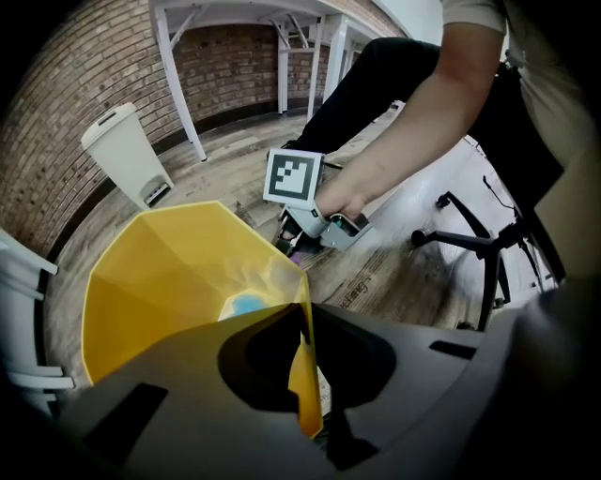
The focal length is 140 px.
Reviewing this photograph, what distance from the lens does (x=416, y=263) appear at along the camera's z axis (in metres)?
0.402

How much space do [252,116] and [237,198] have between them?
37.76 inches

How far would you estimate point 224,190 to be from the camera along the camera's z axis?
1.622 ft

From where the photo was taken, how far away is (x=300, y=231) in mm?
199

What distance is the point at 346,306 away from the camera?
336mm

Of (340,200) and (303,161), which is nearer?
(303,161)

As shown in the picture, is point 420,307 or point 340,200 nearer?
point 340,200

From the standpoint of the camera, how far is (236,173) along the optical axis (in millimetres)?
543

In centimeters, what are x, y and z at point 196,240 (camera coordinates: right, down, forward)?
(-12.2, 0.5, 14.5)

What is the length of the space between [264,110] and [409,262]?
1.428m

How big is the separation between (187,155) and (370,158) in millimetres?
948

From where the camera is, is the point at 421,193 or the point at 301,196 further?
the point at 421,193

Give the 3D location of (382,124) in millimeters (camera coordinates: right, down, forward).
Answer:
(833, -1139, 1084)

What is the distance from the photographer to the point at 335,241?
0.659ft

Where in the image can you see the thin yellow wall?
(302,376)

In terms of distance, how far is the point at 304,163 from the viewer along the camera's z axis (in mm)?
154

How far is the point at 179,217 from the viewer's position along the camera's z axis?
0.410ft

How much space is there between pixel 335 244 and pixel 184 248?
20.0 centimetres

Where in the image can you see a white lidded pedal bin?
[127,155]
